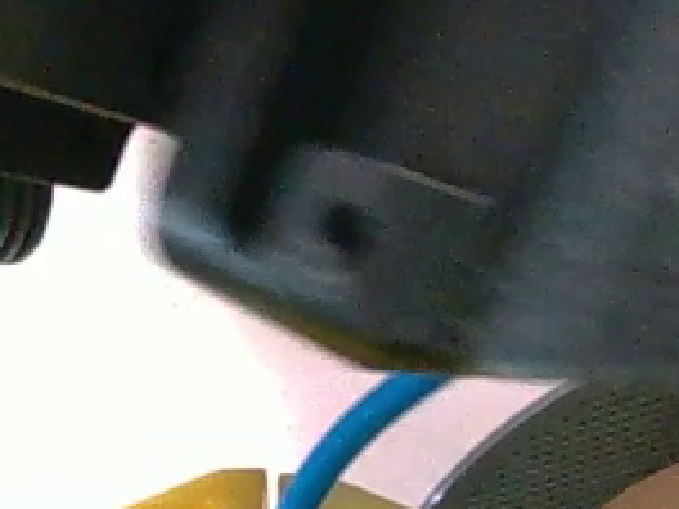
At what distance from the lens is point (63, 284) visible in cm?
63.1

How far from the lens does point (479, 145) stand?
0.050 metres

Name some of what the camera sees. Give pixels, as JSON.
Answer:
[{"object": "blue cable", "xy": [348, 435]}]

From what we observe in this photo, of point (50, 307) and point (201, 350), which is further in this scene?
point (50, 307)

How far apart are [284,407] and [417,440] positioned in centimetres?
7.3

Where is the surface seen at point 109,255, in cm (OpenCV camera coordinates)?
(-14.8, 0.0, 64.2)

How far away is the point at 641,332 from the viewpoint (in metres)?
0.044

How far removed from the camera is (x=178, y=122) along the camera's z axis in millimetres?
55

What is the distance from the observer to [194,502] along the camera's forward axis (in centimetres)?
8.5

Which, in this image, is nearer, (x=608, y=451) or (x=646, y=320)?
(x=646, y=320)

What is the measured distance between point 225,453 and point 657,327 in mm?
491

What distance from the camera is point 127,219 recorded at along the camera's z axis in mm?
665

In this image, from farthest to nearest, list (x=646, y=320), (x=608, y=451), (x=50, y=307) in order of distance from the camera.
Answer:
(x=50, y=307), (x=608, y=451), (x=646, y=320)

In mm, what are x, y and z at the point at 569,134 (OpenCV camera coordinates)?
(10, -6, 47)

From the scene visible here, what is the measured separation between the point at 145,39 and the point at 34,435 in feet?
1.735

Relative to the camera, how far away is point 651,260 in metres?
0.044

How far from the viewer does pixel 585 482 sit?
30.4cm
